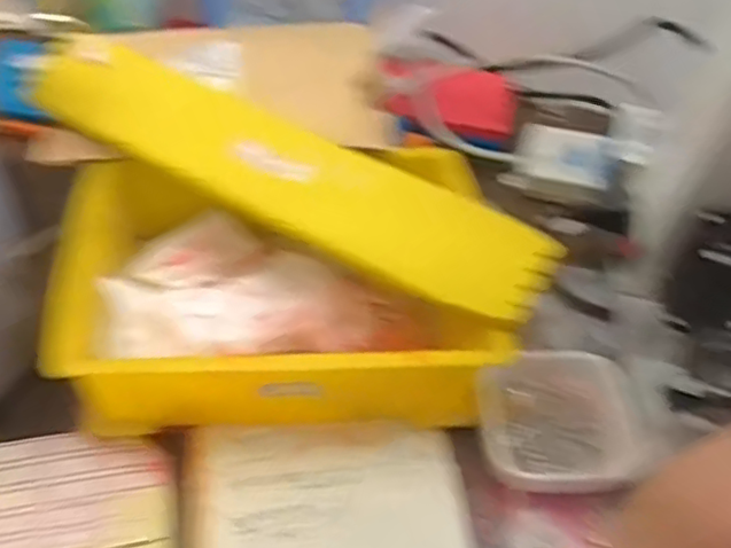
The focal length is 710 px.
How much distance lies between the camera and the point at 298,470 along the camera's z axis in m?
0.401

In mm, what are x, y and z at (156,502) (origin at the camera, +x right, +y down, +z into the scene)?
(-116, 126, 377)

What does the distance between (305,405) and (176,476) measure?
86 mm

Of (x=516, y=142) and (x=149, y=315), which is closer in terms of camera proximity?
(x=149, y=315)

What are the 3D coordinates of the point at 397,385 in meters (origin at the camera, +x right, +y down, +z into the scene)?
(0.018, 0.068, 0.431)

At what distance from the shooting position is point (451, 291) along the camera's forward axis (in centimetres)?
38.8

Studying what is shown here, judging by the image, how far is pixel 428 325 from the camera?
441 millimetres

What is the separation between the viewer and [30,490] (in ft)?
1.229

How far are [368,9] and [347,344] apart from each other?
280 millimetres

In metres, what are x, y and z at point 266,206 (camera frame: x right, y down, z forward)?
(-0.060, -0.040, 0.421)

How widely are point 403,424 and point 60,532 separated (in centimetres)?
20.2

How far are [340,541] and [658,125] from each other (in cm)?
33.3

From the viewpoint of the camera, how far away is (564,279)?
524mm

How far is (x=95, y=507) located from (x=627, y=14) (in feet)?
1.501

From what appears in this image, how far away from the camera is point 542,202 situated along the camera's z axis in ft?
1.834

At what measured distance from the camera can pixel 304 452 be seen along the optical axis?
41.0 cm

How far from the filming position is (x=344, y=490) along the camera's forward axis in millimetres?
397

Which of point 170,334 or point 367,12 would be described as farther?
point 367,12

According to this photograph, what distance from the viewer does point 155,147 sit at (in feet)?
1.418

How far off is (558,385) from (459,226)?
120mm

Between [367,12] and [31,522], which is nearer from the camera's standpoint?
[31,522]
